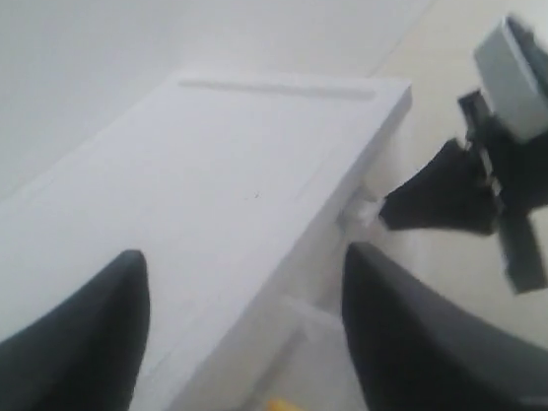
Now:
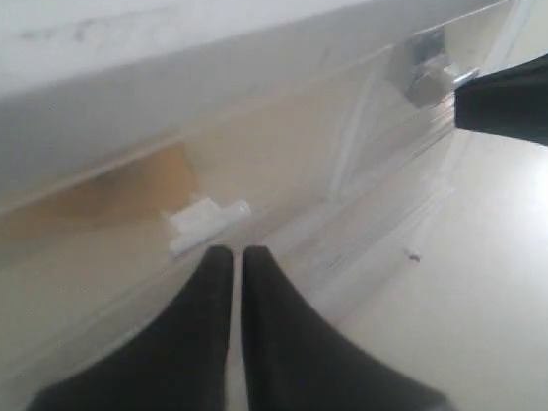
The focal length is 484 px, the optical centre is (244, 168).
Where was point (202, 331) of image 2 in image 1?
on the gripper
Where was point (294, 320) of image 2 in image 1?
on the gripper
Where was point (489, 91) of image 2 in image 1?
[391, 215]
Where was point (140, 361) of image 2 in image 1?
on the gripper
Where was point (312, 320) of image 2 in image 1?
on the gripper
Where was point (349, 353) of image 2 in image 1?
on the gripper
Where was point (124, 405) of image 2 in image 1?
on the gripper
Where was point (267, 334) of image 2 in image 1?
on the gripper
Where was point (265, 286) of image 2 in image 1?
on the gripper
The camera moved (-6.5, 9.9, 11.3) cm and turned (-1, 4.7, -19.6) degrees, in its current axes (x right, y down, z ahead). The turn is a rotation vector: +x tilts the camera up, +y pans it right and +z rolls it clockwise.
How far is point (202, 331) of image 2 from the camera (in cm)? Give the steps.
Same point in image 1: it moves with the camera, so can't triangulate
Depth by eye ≈ 7.6 cm
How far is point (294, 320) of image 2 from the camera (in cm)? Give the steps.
Same point in image 1: it moves with the camera, so can't triangulate
Depth by eye ≈ 7.8 cm
